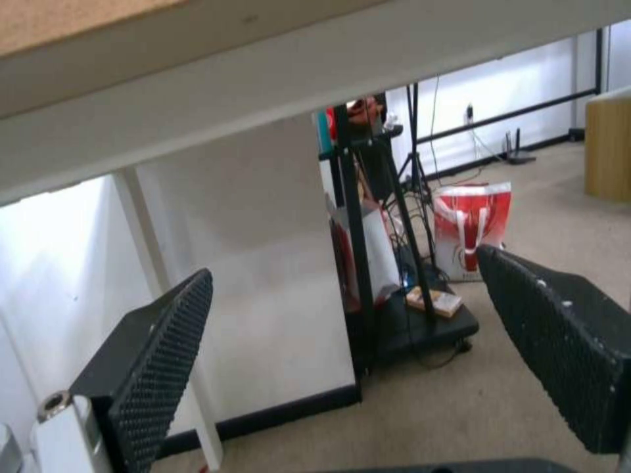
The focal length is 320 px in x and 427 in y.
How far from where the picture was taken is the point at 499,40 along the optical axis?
0.235 meters

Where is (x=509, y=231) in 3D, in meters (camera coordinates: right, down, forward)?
(1.012, -0.047, 1.698)

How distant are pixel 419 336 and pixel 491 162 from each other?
8.055 ft

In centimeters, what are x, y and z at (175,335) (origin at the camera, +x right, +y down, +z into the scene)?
(-4.0, 1.9, 9.0)

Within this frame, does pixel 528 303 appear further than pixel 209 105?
No

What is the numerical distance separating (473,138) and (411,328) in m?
2.343

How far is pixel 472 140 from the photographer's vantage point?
292.8 cm

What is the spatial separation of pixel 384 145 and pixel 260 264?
446mm

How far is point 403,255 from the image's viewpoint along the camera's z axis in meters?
1.538

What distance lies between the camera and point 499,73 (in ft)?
9.281

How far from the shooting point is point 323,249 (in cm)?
87.7

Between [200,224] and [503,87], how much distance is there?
299.6cm

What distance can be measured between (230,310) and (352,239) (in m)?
0.399

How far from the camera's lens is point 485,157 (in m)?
2.971

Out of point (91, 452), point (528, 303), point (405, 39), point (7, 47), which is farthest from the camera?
point (405, 39)

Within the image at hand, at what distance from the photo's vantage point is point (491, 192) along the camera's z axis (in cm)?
128.4

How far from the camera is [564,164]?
7.995 feet

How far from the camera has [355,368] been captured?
102.7 cm

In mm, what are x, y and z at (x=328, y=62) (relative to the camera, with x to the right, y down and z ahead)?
(8, -100, 236)

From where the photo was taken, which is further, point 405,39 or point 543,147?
point 543,147

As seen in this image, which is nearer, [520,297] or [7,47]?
[520,297]

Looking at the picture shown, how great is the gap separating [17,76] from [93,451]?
0.193 meters

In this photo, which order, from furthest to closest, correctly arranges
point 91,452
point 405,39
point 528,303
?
point 405,39, point 528,303, point 91,452
